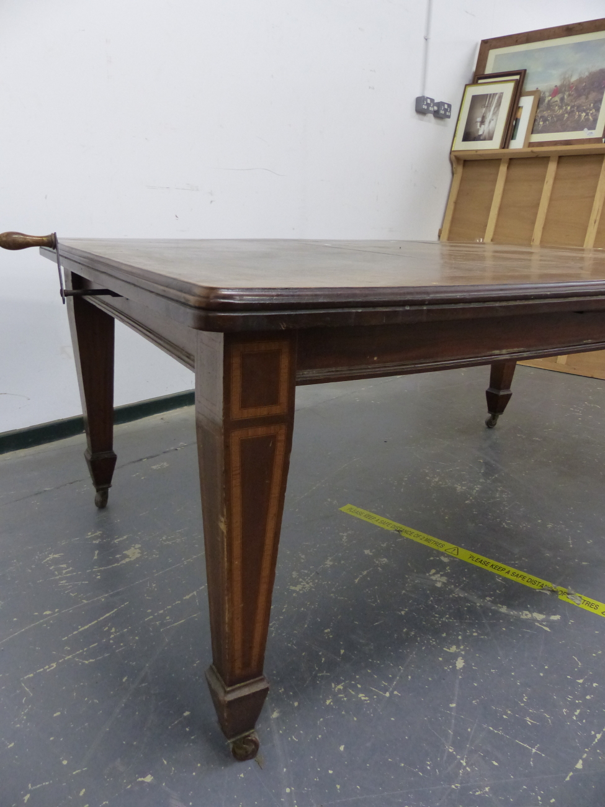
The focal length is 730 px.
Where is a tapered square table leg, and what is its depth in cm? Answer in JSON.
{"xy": [241, 509], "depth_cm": 136.0}
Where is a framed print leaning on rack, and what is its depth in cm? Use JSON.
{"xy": [484, 116], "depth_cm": 363.8}
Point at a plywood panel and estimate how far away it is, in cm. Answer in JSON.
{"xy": [520, 200], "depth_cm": 366.9}
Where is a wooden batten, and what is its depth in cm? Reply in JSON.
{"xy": [545, 200], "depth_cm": 357.6}
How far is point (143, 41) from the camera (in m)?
2.437
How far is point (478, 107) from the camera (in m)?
3.636
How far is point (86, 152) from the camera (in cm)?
240.6
